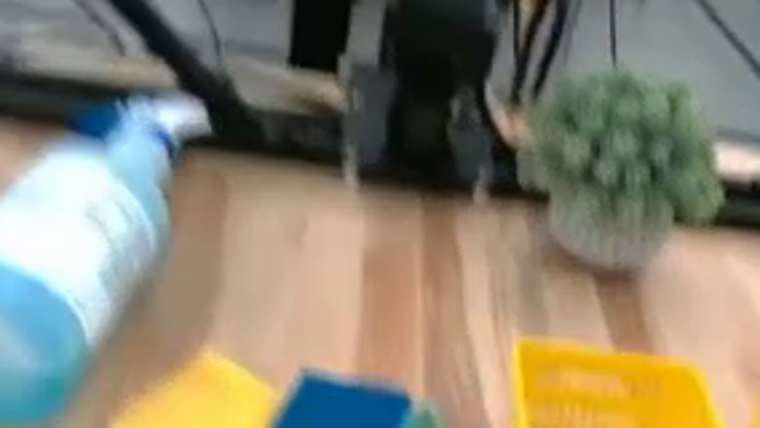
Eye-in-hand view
- Compared with panning right, does panning the camera left carry more or less chance of the green plant blocking the middle of the view?
- less
- Which side of the frame should the arm head for if it wants to touch the green plant: left or right?
- right
